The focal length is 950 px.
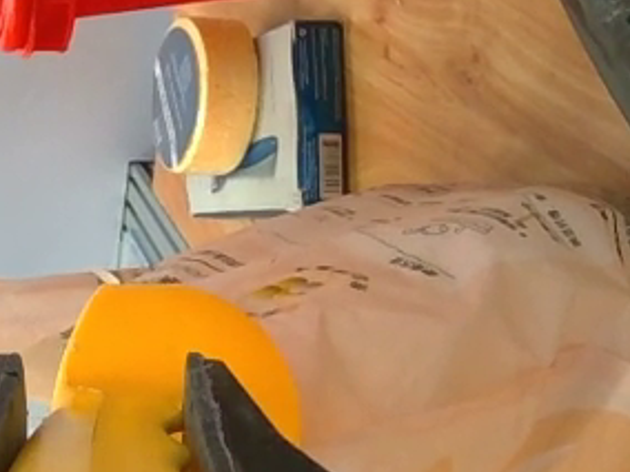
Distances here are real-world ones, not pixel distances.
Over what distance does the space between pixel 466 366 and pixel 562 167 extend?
0.19 meters

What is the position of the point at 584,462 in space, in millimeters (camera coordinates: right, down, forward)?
(78, 67, 305)

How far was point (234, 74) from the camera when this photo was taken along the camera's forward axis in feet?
1.99

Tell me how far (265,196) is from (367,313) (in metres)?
0.37

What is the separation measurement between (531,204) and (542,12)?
158 millimetres

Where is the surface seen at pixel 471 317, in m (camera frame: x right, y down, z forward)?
(0.041, 0.023, 0.278)

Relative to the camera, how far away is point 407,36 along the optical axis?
1.766 feet

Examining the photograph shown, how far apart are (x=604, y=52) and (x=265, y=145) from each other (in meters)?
0.32

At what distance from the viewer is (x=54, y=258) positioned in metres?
0.99

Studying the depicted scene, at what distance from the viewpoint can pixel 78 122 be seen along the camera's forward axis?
3.042 ft

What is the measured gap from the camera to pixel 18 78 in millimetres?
875

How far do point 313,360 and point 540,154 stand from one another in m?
0.24

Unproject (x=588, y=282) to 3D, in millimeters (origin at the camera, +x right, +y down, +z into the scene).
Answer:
(78, 14, 306)

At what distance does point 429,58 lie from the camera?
0.52m

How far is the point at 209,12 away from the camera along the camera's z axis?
2.524ft

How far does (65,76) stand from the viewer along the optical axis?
2.945ft

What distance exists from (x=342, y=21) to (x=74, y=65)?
388 mm

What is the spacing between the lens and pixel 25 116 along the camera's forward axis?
0.90 metres
